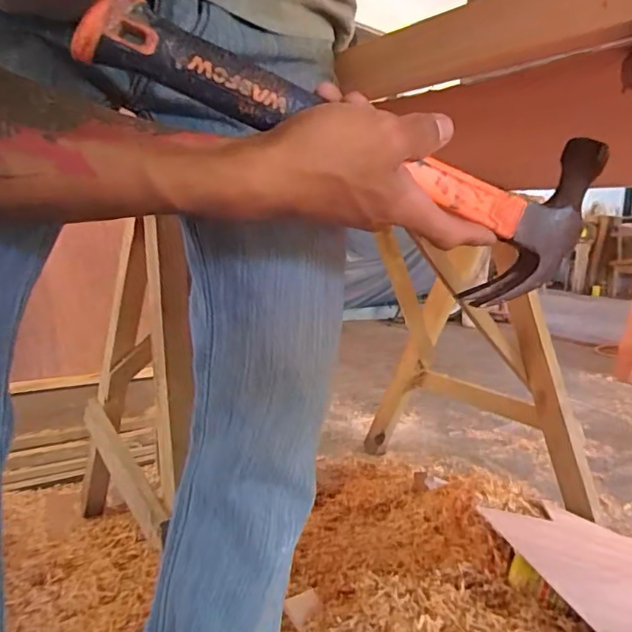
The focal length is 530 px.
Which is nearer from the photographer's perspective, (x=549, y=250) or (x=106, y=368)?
(x=549, y=250)

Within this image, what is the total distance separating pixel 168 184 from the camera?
0.26 meters

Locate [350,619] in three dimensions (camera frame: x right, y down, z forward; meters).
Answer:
(0.041, 0.359, 0.640)

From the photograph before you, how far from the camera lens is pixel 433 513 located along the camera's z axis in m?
0.96

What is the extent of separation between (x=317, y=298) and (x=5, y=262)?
0.21 metres

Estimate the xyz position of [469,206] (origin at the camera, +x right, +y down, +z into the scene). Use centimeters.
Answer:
(9.8, -7.0, 33.8)

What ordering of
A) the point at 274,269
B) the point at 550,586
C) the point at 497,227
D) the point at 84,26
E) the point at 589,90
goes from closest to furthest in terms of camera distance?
the point at 84,26
the point at 497,227
the point at 274,269
the point at 550,586
the point at 589,90

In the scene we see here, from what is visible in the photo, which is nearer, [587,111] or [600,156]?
[600,156]

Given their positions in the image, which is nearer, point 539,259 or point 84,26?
point 84,26

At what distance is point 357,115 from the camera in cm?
27.3

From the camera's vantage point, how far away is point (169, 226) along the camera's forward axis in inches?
28.53

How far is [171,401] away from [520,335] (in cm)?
76.2

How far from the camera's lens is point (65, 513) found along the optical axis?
122.7 cm

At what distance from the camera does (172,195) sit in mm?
260

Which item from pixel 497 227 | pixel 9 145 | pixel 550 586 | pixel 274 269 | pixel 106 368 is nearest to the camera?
pixel 9 145

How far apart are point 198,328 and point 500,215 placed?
0.871 feet

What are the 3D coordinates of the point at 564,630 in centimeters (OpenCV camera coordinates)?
(31.8, 40.2, 68.6)

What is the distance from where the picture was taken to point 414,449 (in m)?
1.60

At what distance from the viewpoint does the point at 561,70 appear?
1.17m

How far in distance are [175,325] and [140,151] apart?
1.537 feet

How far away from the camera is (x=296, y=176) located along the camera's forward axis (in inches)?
10.72

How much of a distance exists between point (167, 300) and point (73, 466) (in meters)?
0.92

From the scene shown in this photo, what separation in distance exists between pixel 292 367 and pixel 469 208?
180mm
